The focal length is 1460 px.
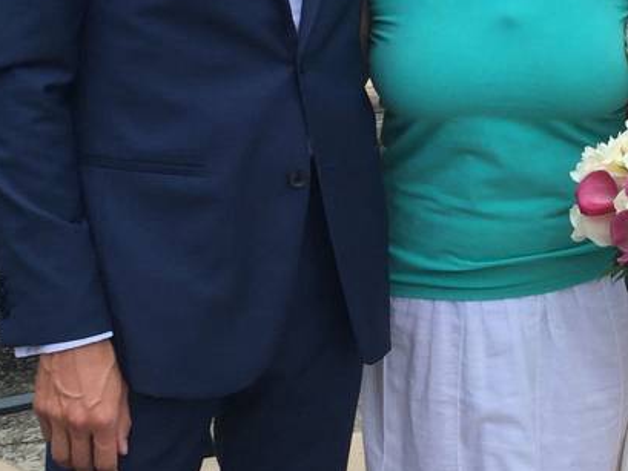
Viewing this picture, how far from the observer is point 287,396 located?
2251 mm

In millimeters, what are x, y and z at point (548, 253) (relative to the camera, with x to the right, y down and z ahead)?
(373, 30, 2309)

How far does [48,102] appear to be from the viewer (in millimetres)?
1937

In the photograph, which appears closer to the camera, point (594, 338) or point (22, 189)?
point (22, 189)

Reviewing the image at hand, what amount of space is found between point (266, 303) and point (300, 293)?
0.08m

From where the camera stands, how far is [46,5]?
1.90 meters

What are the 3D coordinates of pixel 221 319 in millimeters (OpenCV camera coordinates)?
(-127, 118, 2088)

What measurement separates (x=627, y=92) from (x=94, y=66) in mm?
849

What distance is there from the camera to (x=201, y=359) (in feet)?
6.87

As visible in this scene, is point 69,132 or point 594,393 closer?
point 69,132

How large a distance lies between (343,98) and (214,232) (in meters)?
0.27

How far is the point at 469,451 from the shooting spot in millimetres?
2377

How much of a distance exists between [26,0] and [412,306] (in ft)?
2.69

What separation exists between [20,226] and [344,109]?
0.49m

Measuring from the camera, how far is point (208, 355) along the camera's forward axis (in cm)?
209

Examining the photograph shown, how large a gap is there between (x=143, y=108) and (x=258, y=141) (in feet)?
0.54

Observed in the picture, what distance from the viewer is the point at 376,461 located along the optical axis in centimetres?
249

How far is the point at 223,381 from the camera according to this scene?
211 cm

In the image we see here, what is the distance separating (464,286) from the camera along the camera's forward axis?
2.32 meters

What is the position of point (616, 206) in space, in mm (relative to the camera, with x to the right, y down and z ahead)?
(431, -40, 2061)
